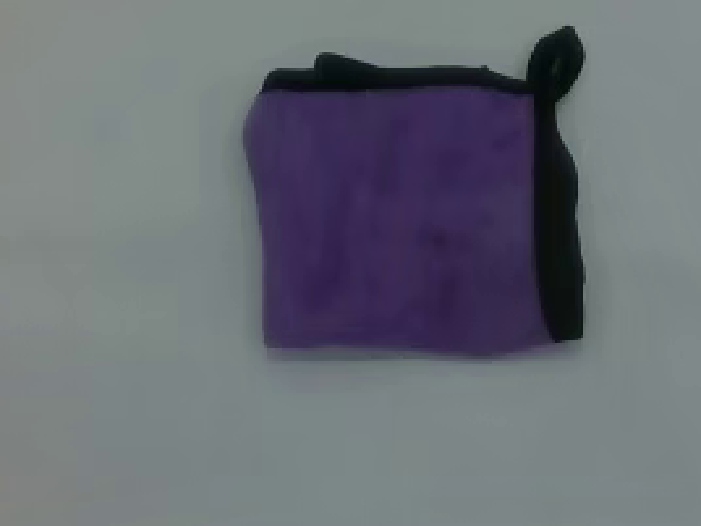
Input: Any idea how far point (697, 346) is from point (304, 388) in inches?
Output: 5.4 inches
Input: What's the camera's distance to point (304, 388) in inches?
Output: 21.3 inches
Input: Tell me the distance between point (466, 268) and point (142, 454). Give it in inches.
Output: 5.1 inches
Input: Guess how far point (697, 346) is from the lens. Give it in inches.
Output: 21.5 inches
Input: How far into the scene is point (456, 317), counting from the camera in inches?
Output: 21.7 inches
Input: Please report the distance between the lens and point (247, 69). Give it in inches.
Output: 24.2 inches
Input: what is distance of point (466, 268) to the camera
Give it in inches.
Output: 22.0 inches
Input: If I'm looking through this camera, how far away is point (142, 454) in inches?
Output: 20.9 inches
